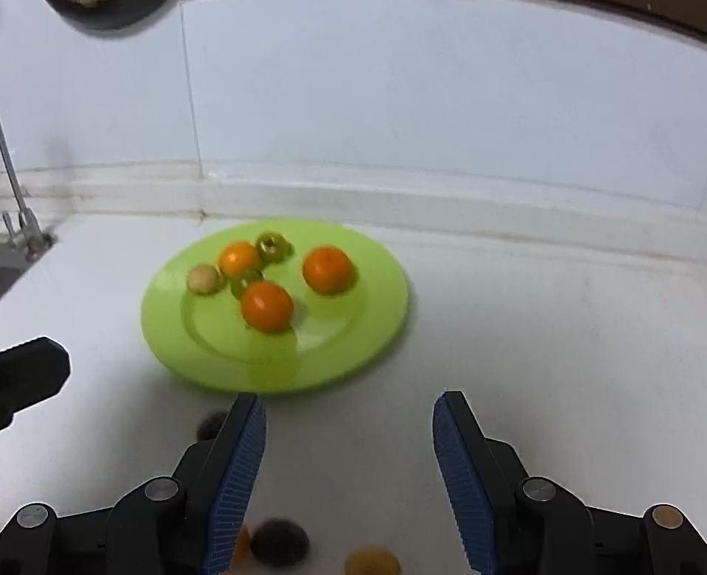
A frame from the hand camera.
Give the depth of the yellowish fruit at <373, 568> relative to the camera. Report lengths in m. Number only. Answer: 0.189
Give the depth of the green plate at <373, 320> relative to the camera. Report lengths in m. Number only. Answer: 0.344
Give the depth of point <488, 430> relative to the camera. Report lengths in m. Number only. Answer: 0.279
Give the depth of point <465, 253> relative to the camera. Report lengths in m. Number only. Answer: 0.441
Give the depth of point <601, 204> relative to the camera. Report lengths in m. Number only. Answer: 0.431
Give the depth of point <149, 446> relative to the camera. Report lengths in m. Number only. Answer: 0.263
